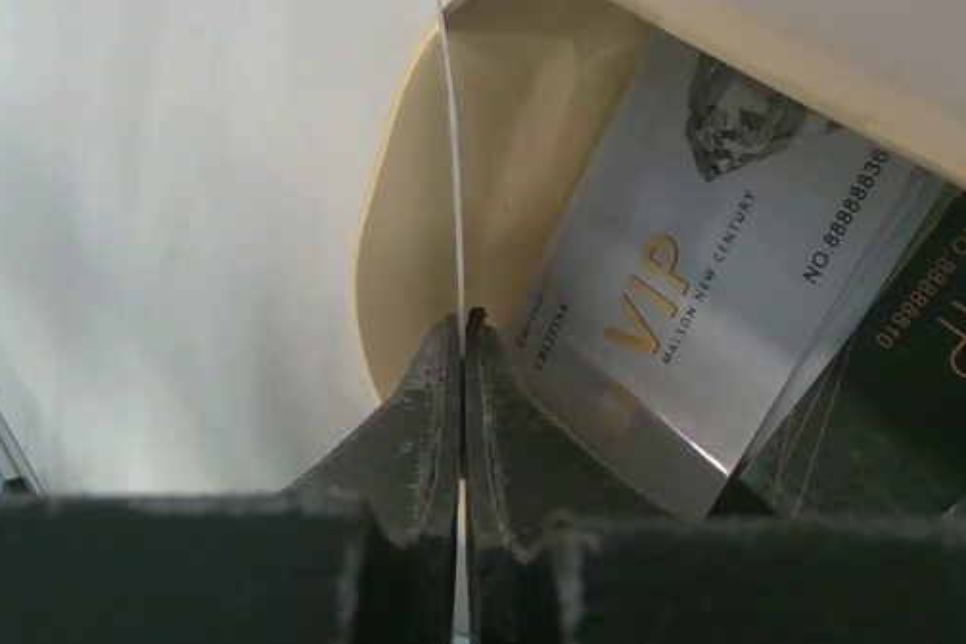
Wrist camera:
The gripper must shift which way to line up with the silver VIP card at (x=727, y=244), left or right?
right
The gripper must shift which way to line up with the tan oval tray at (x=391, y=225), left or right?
left
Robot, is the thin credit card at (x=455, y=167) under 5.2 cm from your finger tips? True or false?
true
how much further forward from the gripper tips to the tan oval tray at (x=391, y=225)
approximately 3 cm
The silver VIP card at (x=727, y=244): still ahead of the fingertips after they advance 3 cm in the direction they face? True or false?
false
